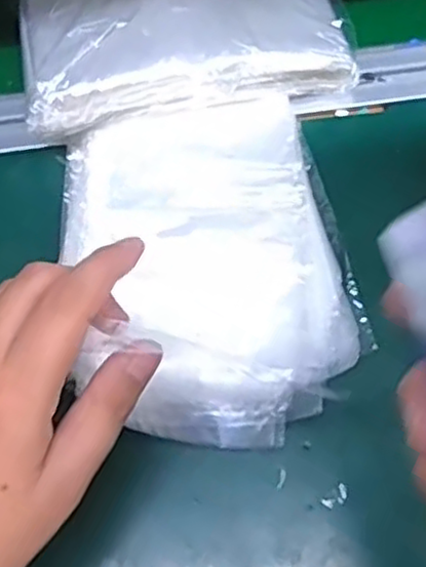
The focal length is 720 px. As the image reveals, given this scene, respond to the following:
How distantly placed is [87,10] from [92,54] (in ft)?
0.12

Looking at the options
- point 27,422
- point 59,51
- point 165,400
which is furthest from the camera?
point 59,51

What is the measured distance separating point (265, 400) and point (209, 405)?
0.99 inches

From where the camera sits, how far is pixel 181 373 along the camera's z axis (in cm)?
34.4

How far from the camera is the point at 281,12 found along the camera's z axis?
409 mm

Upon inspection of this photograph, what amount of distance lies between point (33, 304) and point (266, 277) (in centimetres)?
13.3

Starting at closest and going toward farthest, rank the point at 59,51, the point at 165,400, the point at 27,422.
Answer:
the point at 27,422 → the point at 165,400 → the point at 59,51

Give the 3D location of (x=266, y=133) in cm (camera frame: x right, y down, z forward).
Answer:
(3.0, -8.3, 39.3)

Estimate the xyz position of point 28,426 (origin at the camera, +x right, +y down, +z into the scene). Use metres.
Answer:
(-0.061, 0.046, 0.248)

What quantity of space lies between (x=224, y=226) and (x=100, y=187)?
6.9 centimetres

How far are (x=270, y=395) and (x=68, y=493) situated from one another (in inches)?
4.32

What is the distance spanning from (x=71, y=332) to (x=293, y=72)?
0.705 feet

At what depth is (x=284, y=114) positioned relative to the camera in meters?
0.40

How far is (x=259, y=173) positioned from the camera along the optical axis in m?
0.38

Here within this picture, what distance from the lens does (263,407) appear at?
34.0 cm

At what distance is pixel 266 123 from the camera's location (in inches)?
15.61

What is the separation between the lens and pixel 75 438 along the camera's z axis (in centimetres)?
26.3

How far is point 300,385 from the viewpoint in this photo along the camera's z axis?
34.0 centimetres

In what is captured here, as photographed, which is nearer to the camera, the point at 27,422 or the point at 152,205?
the point at 27,422

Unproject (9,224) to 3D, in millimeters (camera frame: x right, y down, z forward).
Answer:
(-118, -35, 414)

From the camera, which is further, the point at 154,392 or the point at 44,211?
the point at 44,211

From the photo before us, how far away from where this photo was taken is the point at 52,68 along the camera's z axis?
37.7cm

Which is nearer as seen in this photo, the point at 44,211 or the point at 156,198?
the point at 156,198
